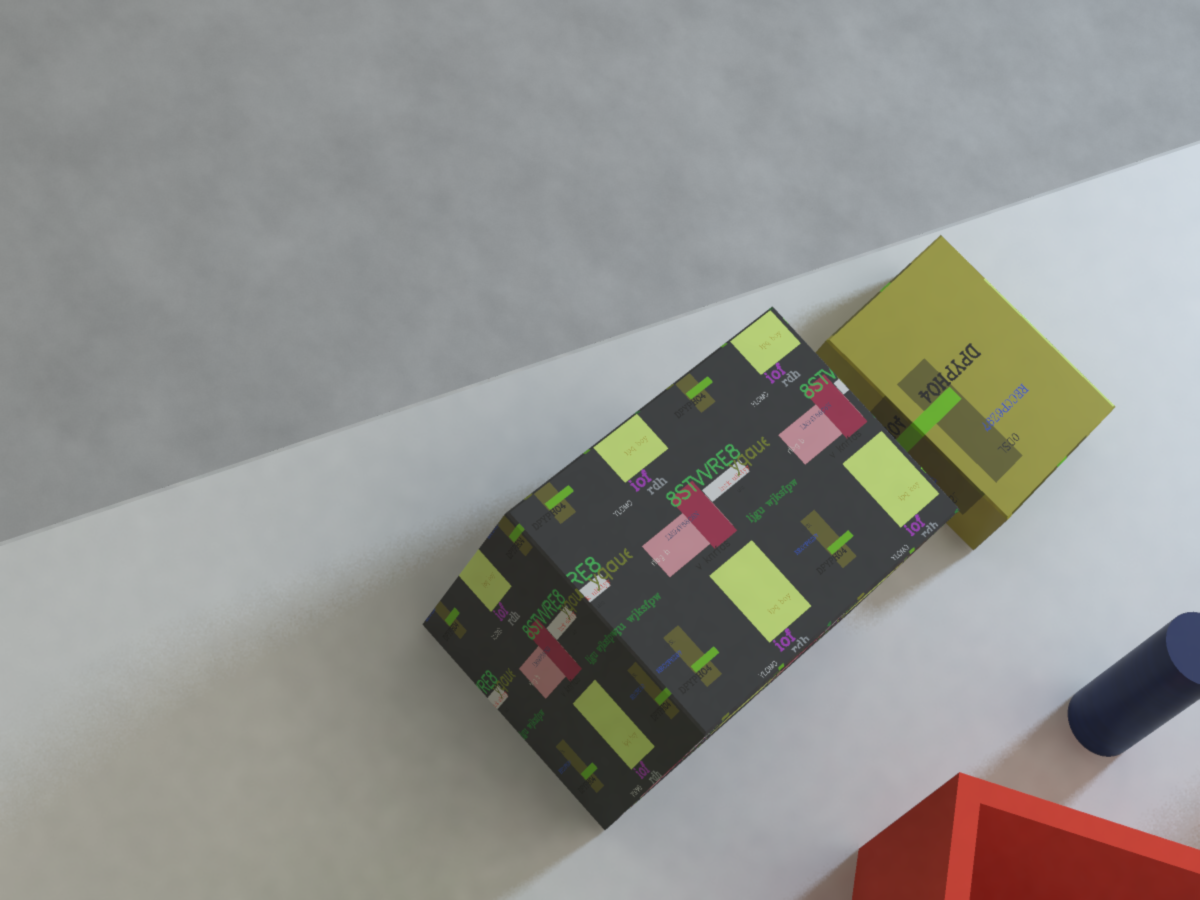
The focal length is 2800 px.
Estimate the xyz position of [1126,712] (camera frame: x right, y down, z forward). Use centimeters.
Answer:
(17.9, 8.9, 95.5)

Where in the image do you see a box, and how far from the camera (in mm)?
(965, 387), 998 mm

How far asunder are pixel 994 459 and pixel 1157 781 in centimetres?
12.7

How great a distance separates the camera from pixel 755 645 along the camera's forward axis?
0.848m

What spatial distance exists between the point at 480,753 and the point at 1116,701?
0.728 feet

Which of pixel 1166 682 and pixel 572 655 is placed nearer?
pixel 572 655

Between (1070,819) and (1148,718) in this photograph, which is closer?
(1070,819)

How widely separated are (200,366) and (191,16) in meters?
0.270

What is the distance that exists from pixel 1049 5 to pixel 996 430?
1.269 m

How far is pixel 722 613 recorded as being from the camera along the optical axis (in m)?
0.849

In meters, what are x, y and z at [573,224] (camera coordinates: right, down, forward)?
(-0.018, -0.157, 1.946)

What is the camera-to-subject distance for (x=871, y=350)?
99.1 cm

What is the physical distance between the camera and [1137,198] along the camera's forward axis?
3.623ft

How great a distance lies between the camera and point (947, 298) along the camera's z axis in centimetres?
101.3

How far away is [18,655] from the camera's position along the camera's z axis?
86.0 centimetres

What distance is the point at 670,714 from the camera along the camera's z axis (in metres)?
0.836

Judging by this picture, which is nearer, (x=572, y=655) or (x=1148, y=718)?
(x=572, y=655)

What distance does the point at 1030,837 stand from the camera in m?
0.882
